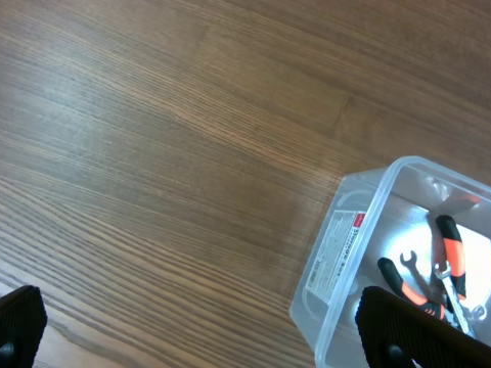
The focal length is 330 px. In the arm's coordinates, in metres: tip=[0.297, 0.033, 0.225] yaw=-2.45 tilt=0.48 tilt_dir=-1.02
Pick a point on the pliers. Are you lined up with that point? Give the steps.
Pliers: pixel (454, 248)
Spot straight below the gripper: (186, 223)
Offset right in the picture ≈ 0.281 m
Offset up in the picture ≈ -0.025 m
Picture right, in the arm's axes = (cos(yaw), sin(yaw)) = (cos(-2.45), sin(-2.45)) = (-0.770, -0.638)
Picture up, in the arm's axes = (-sin(yaw), cos(yaw)) = (0.638, -0.770)
Move = offset right × picture right + offset up × picture up = 0.281 × (-0.770, -0.638) + (-0.025) × (0.638, -0.770) = (-0.232, -0.160) m
Goal = tip + move = (0.297, 0.033) + (-0.232, -0.160) = (0.065, -0.127) m
Distance to move = √((-0.232)² + (-0.160)²) = 0.282 m
Lined up (within 0.02 m)? 0.282 ≥ 0.02, so no
